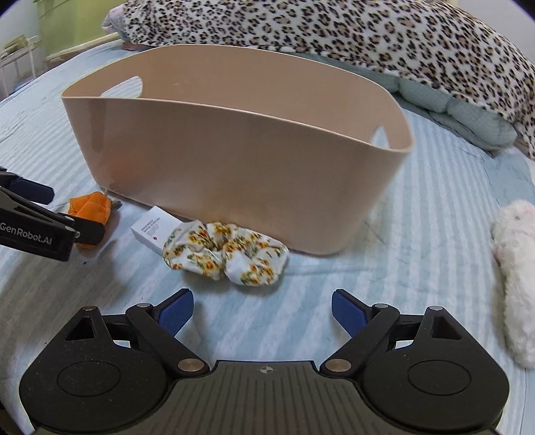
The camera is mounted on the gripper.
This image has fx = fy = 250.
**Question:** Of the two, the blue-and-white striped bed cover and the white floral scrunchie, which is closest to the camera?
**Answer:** white floral scrunchie

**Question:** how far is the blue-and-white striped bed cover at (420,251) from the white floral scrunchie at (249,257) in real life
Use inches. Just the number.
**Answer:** 6.9

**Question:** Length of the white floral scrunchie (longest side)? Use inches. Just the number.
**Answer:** 3.2

